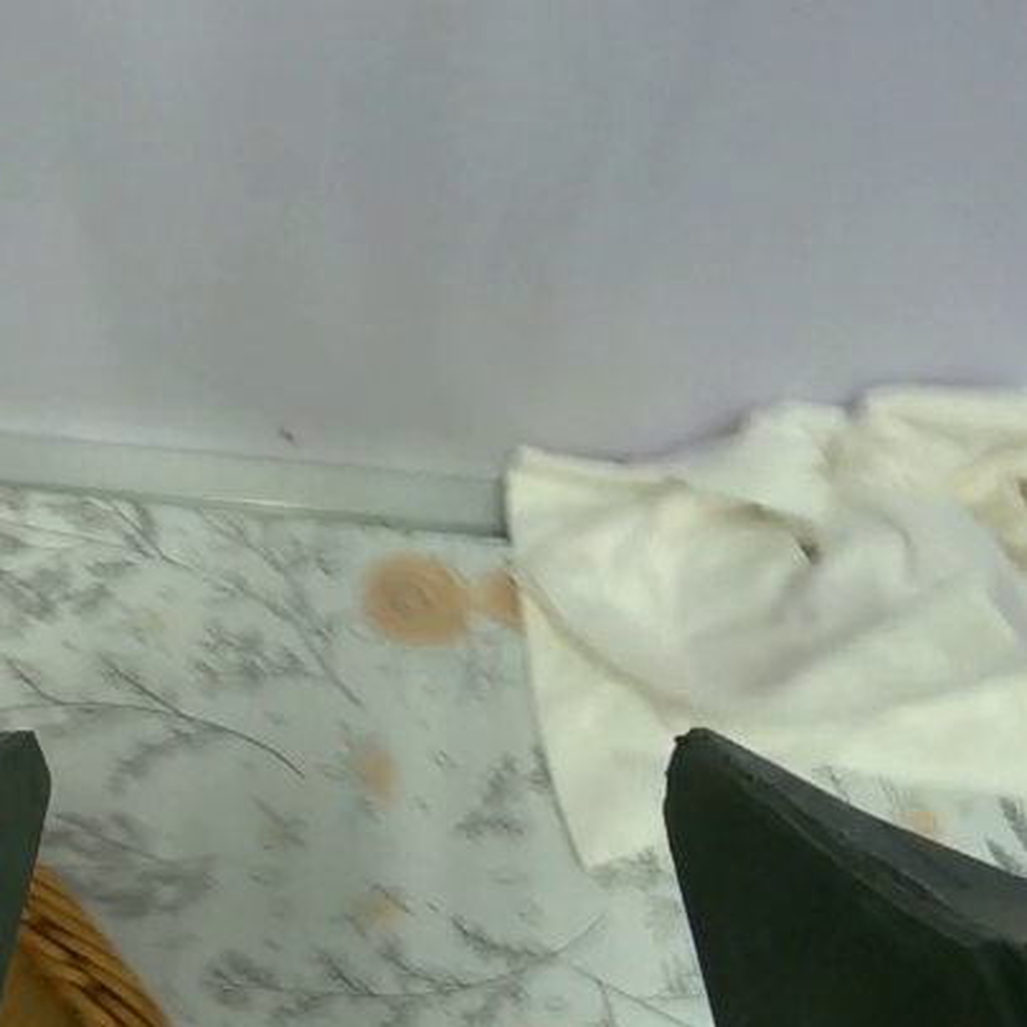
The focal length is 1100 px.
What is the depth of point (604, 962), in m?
0.349
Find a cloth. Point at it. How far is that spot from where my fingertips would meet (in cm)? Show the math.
Where the fingertips would meet: pixel (349, 756), depth ≈ 14.9 cm
Cloth: pixel (924, 589), depth ≈ 32.4 cm
Forward = object depth − fingertip depth = 32.4 − 14.9 = 17.5 cm
Right of the fingertips ≈ 17.0 cm
Down from the fingertips ≈ -2.8 cm
Total distance = √(forward² + right² + down²) = √(17.5² + 17.0² + (-2.8)²) = 24.6 cm
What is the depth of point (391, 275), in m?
0.353
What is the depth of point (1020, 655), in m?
0.296
